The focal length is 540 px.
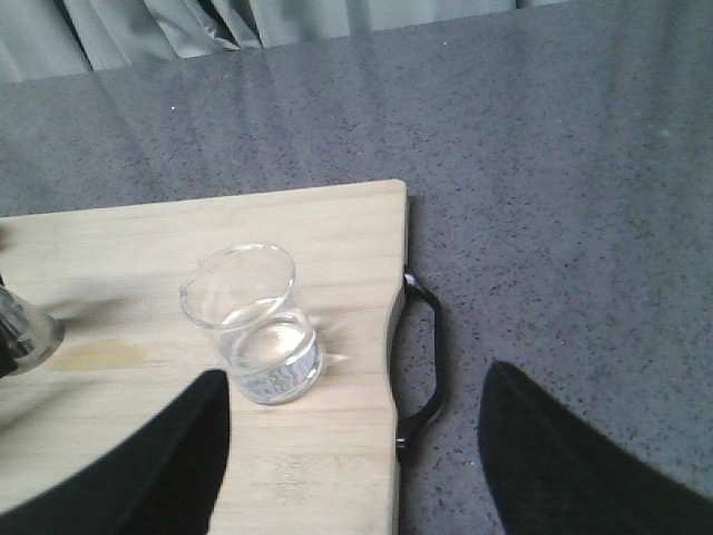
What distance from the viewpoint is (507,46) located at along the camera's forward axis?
20.98 inches

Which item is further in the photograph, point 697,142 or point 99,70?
point 99,70

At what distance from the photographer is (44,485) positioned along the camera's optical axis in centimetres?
24.2

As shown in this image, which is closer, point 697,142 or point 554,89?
point 697,142

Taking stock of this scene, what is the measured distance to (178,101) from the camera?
1.902ft

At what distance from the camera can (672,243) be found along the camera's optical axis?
30.5 centimetres

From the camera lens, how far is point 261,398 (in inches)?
9.72

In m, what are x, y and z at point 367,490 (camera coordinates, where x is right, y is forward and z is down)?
(0.003, 0.213, 0.091)

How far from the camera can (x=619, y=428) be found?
0.233 m

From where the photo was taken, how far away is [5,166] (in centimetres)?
53.9

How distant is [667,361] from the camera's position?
252 millimetres

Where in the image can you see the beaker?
(254, 328)

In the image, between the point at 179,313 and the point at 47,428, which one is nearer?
the point at 47,428

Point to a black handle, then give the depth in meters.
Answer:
(440, 354), 0.264 meters

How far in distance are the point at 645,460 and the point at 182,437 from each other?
0.670 feet

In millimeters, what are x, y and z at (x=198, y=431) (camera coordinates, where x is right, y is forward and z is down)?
(-28, 94, 30)

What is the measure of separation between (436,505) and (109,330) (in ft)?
0.661

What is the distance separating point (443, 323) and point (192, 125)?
0.357 m

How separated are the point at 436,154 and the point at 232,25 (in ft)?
1.176
